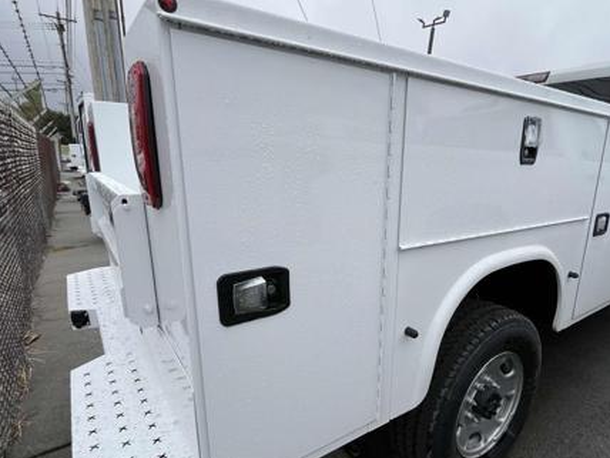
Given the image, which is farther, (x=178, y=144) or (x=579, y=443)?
(x=579, y=443)

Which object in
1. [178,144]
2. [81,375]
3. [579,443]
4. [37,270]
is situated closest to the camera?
[178,144]

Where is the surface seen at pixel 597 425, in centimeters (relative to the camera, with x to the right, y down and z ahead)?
(182, 122, 242)

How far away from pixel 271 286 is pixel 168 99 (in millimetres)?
501

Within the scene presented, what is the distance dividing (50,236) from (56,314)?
523 cm

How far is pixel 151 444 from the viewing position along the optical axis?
130 cm

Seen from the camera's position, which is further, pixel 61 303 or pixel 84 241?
pixel 84 241

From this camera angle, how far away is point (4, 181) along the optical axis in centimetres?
416

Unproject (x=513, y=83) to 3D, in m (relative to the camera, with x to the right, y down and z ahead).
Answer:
(0.82, -0.56, 1.66)

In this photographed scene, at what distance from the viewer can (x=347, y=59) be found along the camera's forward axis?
3.92 feet

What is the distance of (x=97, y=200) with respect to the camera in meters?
2.63

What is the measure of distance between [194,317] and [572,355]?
348 centimetres

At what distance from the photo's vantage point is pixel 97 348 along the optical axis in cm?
370

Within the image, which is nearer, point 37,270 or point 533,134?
point 533,134

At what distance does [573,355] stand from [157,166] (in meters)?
3.62

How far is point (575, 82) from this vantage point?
3319mm

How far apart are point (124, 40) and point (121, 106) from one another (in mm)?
1470

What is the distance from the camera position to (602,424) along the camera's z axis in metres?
2.43

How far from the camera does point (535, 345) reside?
6.70 ft

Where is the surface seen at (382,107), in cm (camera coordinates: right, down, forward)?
(24, -35, 130)

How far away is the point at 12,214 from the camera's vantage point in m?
4.33

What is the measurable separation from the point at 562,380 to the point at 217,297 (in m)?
3.00

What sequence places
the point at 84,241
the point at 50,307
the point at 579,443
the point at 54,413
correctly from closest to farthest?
the point at 579,443, the point at 54,413, the point at 50,307, the point at 84,241
